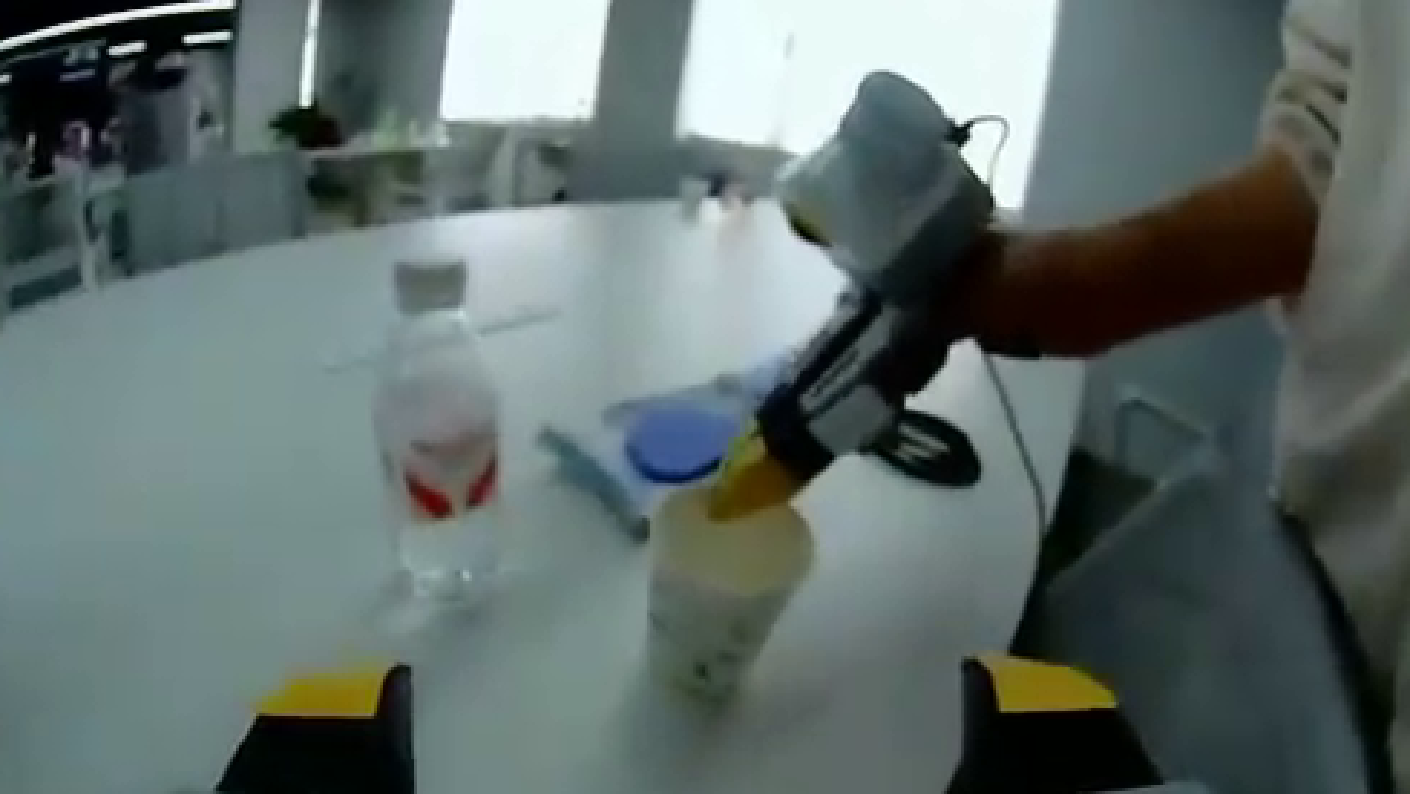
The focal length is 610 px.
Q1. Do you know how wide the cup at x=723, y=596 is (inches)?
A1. About 2.3 inches across.

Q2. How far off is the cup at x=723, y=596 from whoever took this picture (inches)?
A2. Approximately 8.9 inches.

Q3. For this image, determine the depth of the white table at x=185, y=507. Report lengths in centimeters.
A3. The white table at x=185, y=507 sits about 31.3 centimeters away.

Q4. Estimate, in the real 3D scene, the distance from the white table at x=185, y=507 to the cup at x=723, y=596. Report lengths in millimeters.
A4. That's roughly 359 millimeters.

